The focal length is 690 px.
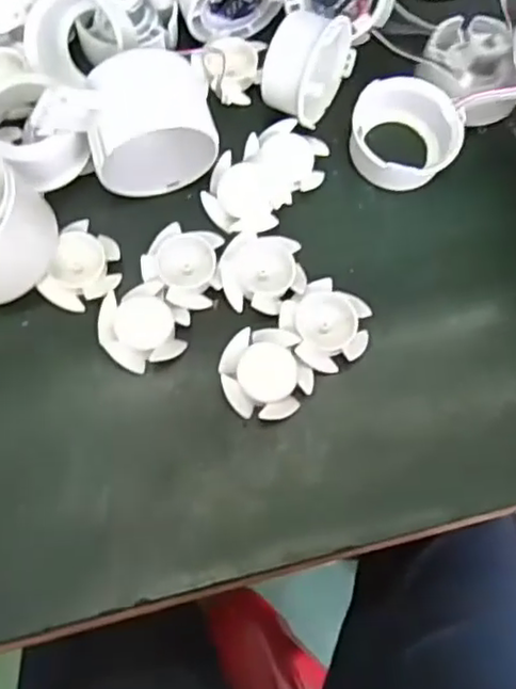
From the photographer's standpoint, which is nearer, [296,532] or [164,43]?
[296,532]

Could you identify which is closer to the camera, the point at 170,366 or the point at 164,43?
the point at 170,366

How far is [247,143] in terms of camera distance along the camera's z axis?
34.6 cm

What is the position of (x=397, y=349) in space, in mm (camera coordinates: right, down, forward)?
(65, 2, 331)

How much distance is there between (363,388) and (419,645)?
267 mm

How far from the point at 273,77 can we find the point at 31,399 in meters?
0.19

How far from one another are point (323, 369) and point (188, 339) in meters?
0.06

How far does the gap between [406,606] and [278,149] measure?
358 millimetres

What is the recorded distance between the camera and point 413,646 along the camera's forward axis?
0.51m

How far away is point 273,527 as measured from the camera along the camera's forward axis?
309 millimetres

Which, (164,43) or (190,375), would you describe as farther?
(164,43)

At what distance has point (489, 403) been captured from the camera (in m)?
0.33

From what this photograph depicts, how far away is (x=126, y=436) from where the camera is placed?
1.038 feet

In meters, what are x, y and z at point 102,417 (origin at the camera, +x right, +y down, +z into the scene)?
(-0.071, 0.033, 0.318)

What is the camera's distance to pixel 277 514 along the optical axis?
1.019 ft

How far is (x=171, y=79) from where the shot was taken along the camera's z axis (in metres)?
0.32

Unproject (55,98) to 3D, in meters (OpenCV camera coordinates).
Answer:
(-0.087, -0.106, 0.287)

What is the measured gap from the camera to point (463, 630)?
0.51 metres

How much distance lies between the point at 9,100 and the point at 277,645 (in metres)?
0.72

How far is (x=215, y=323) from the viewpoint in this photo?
0.33 meters

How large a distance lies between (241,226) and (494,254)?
0.416ft
